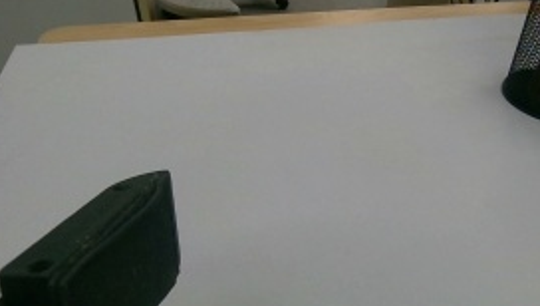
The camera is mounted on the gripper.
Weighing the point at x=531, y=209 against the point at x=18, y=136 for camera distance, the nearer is the point at x=531, y=209.
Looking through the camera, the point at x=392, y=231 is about 0.220m away.
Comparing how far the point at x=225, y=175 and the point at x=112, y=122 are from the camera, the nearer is the point at x=225, y=175.
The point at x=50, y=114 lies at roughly 0.316m from the camera.
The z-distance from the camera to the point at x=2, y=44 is 1.354m.
